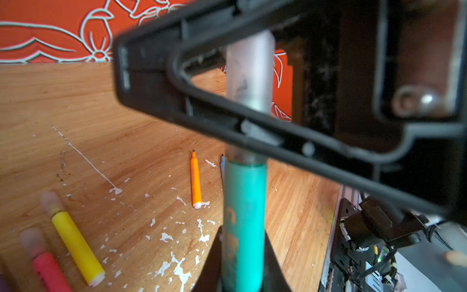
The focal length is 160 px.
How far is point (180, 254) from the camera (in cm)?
24.2
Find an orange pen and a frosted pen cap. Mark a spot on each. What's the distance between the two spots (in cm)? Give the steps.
Orange pen: at (193, 162), depth ≈ 34.3 cm
Frosted pen cap: at (51, 203), depth ≈ 21.5 cm
Offset across the image ≈ 15.7 cm
Depth offset = 34.3 - 21.5 = 12.8 cm
Distance = √(offset across the image² + depth offset²) = √(15.7² + 12.8²) = 20.3 cm
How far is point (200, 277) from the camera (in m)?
0.068
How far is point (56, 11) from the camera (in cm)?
36.7
